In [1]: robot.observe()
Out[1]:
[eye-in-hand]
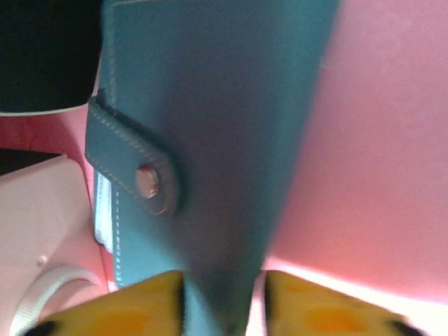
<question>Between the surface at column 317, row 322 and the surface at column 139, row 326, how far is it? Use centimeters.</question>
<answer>~3.5 cm</answer>
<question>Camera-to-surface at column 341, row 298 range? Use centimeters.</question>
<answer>The surface at column 341, row 298 sits about 7.3 cm away.</answer>
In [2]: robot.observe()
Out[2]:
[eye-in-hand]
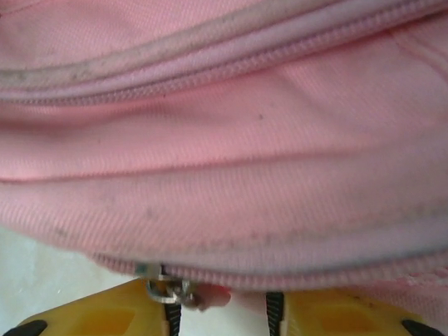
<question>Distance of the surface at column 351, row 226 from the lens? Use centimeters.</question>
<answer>7.4 cm or so.</answer>
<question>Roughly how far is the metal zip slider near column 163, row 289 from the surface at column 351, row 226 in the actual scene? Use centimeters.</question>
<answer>Roughly 4.6 cm in a straight line.</answer>
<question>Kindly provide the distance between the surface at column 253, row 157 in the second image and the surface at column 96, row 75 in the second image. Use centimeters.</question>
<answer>I get 5.2 cm.</answer>
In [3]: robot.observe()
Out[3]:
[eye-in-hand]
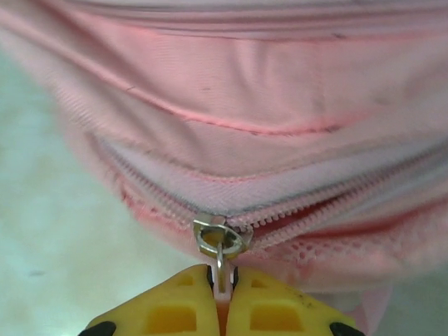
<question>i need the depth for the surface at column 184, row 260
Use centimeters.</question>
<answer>18.3 cm, roughly.</answer>
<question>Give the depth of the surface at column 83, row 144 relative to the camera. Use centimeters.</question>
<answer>The camera is 20.9 cm from the surface at column 83, row 144.</answer>
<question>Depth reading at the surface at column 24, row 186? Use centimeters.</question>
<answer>21.1 cm from the camera.</answer>
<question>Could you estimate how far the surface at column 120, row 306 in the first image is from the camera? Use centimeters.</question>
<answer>It's about 7.1 cm away.</answer>
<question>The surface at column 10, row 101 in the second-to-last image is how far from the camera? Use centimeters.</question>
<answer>The depth is 10.0 cm.</answer>
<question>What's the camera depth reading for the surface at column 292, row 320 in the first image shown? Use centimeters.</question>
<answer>I'd estimate 6.5 cm.</answer>
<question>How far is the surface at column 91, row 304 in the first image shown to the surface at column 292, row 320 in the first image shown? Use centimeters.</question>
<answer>Just about 4.2 cm.</answer>
